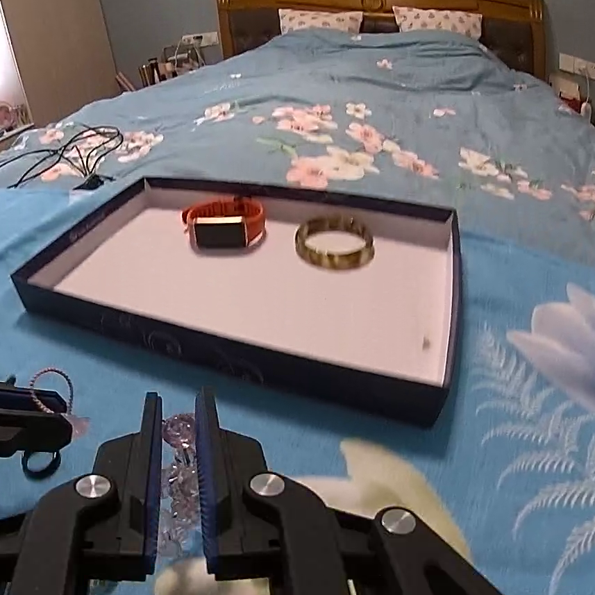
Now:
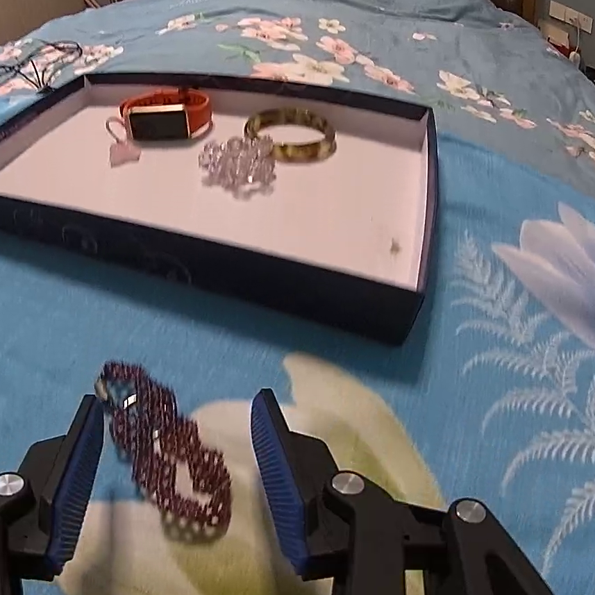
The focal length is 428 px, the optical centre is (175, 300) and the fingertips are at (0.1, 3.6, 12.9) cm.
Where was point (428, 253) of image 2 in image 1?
[451, 351]
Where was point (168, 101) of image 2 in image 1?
[226, 210]
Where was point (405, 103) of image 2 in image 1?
[432, 208]
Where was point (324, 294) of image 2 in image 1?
[371, 391]
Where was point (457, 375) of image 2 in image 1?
[477, 447]
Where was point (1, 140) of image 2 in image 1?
[74, 241]
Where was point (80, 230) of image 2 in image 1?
[166, 337]
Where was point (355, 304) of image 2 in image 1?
[395, 398]
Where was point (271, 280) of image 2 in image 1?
[329, 381]
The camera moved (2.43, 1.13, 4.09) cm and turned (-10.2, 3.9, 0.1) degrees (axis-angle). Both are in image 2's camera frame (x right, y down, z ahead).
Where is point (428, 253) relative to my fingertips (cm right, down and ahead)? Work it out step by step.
In image 1: (451, 351)
Lens distortion: too large to triangulate
Estimated depth ≈ 14.6 cm
Right of the camera ≈ 9.9 cm
Down from the camera ≈ -1.9 cm
Offset = (right, down, depth) - fingertips = (9.9, -1.9, 14.6) - (0.1, 3.6, 12.9) = (9.8, -5.5, 1.7) cm
Between the fingers? no
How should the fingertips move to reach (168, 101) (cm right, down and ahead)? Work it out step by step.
In image 1: (226, 210)
Lens distortion: too large to triangulate
Estimated depth ≈ 31.2 cm
Right of the camera ≈ -0.5 cm
Down from the camera ≈ -15.8 cm
Offset = (right, down, depth) - fingertips = (-0.5, -15.8, 31.2) - (0.1, 3.6, 12.9) = (-0.6, -19.4, 18.3) cm
Between the fingers? no
